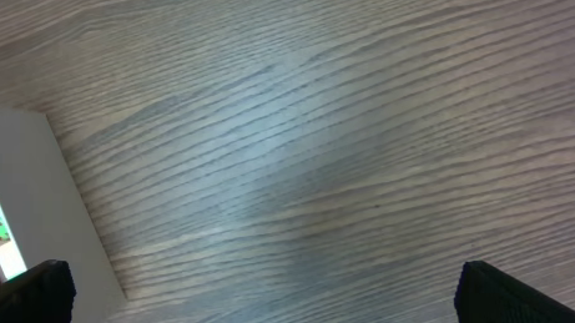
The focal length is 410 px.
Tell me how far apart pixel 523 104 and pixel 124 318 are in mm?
390

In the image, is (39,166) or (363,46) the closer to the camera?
(39,166)

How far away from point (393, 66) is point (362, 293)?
0.195 metres

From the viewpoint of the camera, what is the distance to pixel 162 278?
13.93 inches

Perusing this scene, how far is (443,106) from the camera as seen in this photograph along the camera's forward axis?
0.351 meters

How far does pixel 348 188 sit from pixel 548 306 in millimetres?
279

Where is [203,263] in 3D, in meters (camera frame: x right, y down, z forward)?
(-0.073, 0.089, 0.354)

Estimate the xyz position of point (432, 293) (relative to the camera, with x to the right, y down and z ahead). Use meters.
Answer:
(0.120, 0.110, 0.354)

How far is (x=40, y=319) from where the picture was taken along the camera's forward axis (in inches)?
3.23

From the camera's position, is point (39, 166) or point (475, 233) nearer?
point (39, 166)

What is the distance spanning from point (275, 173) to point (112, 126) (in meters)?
0.151

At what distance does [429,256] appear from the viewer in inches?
13.92

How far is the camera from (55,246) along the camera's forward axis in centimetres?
28.7

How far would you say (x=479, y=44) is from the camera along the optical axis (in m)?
0.350

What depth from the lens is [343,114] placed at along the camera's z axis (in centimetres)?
35.1

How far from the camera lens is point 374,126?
0.351 m

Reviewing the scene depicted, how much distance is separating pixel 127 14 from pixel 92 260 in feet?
0.710

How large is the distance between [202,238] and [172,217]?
0.032 m

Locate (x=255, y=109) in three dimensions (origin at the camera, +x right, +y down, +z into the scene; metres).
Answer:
(-0.029, -0.046, 0.351)

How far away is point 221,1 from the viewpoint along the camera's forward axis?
34.8 cm
